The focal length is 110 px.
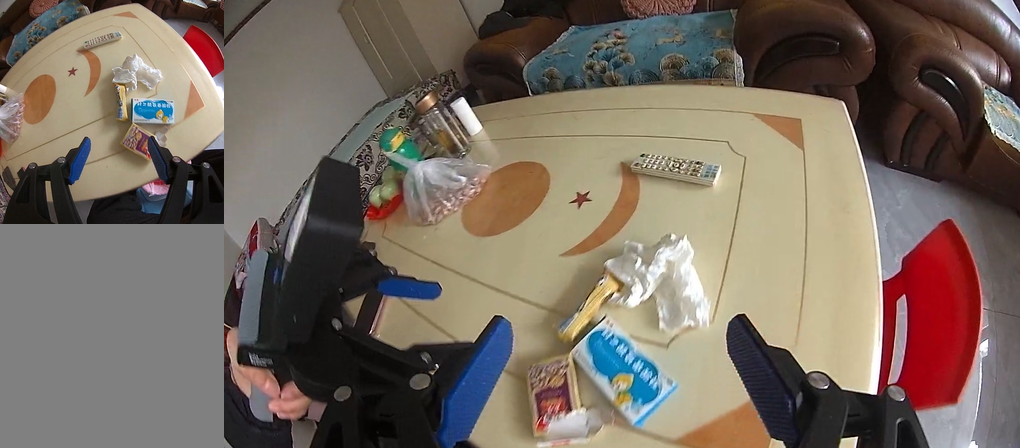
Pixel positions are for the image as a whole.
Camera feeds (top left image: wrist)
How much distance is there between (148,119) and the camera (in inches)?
9.85

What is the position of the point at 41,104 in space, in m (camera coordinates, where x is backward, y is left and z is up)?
(-0.332, 0.252, 0.026)

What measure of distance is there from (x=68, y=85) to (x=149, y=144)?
310 millimetres

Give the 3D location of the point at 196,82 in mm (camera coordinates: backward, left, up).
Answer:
(-267, -272, 98)

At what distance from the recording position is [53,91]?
33.3 cm

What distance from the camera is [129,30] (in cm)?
34.1

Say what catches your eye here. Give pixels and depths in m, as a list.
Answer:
- yellow snack box (136, 142): 0.244 m

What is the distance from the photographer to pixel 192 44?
373 mm

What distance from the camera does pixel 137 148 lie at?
0.792ft

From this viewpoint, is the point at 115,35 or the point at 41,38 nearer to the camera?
the point at 115,35

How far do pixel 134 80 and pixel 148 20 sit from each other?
357 mm

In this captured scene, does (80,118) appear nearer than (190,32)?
Yes

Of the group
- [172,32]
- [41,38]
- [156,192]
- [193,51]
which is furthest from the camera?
[41,38]

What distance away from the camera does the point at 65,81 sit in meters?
0.332

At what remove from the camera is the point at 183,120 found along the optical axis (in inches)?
10.04

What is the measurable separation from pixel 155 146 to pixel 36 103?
412 millimetres

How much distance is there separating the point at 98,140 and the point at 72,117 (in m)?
0.102

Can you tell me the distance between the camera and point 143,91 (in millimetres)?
287
